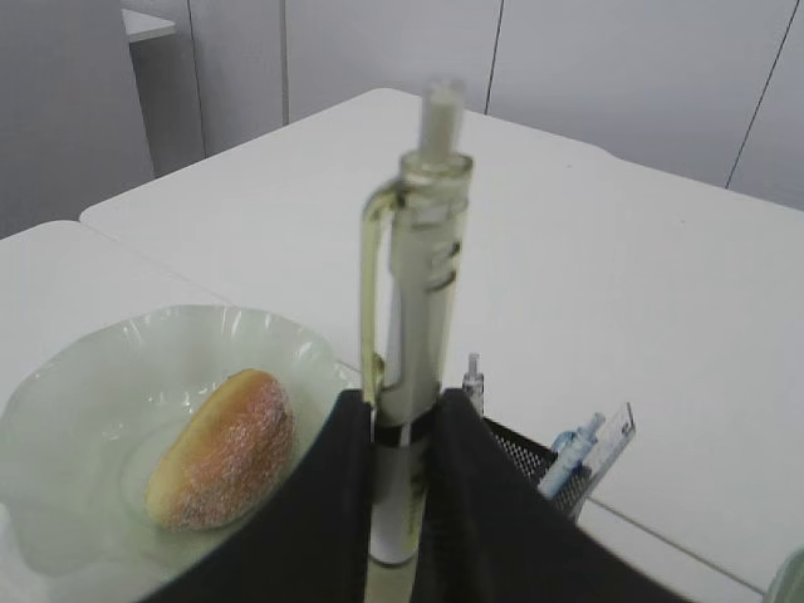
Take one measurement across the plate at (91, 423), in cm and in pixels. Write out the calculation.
Physical size ~ 21.6 cm
Edge pixels: (16, 542), (300, 325)
Size in pixels = sqrt((300 - 16)**2 + (542 - 325)**2) = 357 px
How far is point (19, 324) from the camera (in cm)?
53.5
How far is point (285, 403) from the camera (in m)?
0.409
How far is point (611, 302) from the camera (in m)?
0.603
